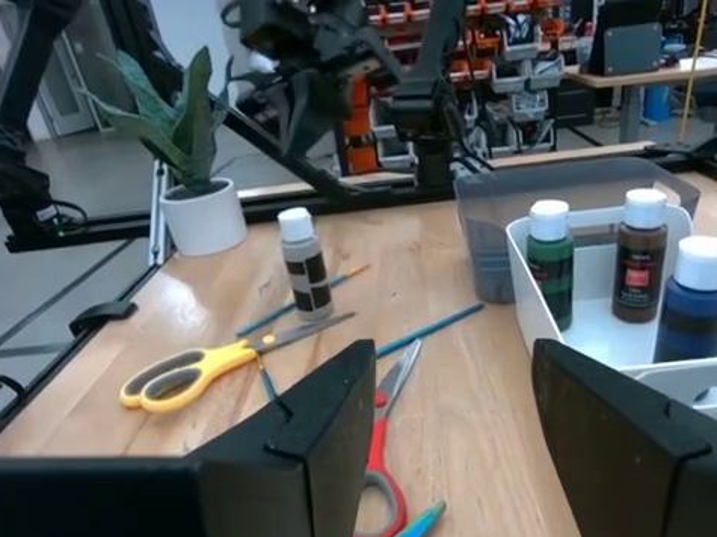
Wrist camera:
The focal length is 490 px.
To push the white cap at (707, 254) off the farther of the photo's left and right edges, which side of it do I poke, left or right?
A) right
B) left
A
A scanner reads this picture one horizontal line at a time, beginning with the top line. Which of the white cap at (707, 254) or the yellow scissors does it reach first?
A) the white cap
B) the yellow scissors
A
In the camera's view, which direction should the gripper travel to reach the white cap at (707, 254), left or right?
A) left
B) right
B
In a sideways sweep starting at the far right edge of the camera view, does the gripper line up with the yellow scissors before or after its current spot?
A) after
B) before
A
